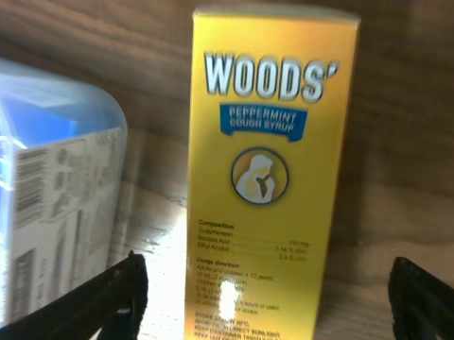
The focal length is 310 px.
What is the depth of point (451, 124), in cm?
13.0
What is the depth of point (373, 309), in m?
0.152
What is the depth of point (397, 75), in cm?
12.8
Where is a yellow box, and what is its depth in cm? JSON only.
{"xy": [269, 116], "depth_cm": 8.0}
